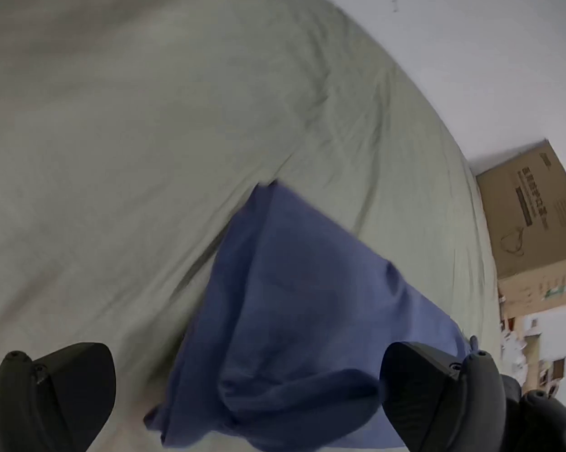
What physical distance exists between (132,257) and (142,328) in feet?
0.12

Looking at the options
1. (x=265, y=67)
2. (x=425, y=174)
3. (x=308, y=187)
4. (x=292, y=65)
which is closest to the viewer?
(x=308, y=187)

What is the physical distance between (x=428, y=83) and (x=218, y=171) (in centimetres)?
110.9

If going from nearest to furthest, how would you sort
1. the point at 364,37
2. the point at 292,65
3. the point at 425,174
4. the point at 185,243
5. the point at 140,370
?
1. the point at 140,370
2. the point at 185,243
3. the point at 292,65
4. the point at 425,174
5. the point at 364,37

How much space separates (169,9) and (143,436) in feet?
1.19

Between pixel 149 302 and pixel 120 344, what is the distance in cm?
2.6

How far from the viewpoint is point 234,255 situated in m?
0.15

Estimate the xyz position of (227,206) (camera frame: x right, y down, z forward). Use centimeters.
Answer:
(-3.5, -1.2, 16.0)

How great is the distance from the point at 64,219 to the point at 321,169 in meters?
0.20

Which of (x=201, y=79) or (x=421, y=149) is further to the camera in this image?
(x=421, y=149)

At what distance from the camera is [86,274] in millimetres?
97

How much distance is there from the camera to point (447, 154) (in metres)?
0.70

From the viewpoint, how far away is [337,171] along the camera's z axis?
0.25 metres

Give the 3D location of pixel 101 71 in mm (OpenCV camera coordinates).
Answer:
(-127, -114, 133)

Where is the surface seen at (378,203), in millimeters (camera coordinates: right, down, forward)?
(108, -25, 280)

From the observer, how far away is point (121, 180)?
12.3 cm

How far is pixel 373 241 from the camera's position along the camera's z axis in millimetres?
249

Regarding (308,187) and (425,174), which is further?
(425,174)

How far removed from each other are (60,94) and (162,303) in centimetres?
15.1

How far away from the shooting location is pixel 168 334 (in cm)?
11.3

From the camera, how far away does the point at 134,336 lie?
0.333 feet

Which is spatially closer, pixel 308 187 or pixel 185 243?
pixel 185 243

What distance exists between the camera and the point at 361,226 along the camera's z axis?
0.798 feet
